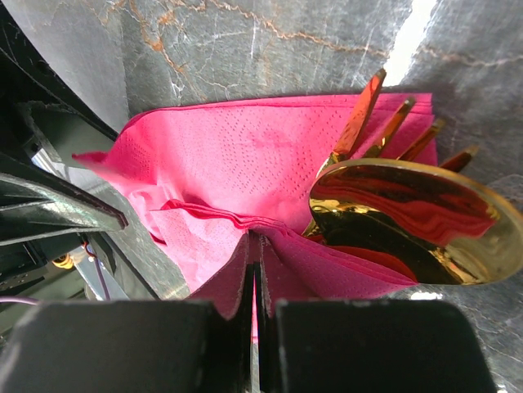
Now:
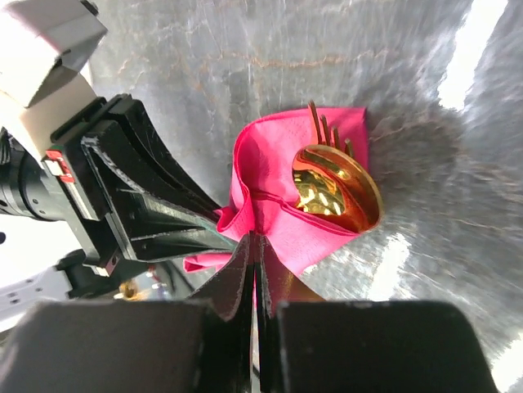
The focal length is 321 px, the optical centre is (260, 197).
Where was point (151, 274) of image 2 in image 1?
[84, 249]
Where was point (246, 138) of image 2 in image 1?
moved
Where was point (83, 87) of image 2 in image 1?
out of view
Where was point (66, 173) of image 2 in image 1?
out of view
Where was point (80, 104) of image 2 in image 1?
out of view
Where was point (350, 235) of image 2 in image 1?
hidden
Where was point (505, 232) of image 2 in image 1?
out of view
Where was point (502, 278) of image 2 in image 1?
out of view
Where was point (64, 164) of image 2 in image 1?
out of view
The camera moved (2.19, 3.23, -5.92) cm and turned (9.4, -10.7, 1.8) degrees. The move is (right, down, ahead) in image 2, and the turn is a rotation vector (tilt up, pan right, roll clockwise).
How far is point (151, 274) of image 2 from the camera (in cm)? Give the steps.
In image 1: (84, 249)
Lens distortion: small
With the camera's turn undone = (84, 249) rotated by (-9.4, 10.7, -1.8) degrees = (153, 303)
Shift in y = 303 - 274 = 29 px
Pixels from centre = 303 - 197 = 106 px
Depth = (focal length × move down - pixels from centre × move ahead) / shift = (321 × 3.23 - 106 × (-5.92)) / 29 = (1036.83 - (-627.52)) / 29 = 1664.35 / 29 = 57.4 cm
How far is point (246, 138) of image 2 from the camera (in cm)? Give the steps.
In image 1: it moved, so can't triangulate
Estimated depth ≈ 15.8 cm
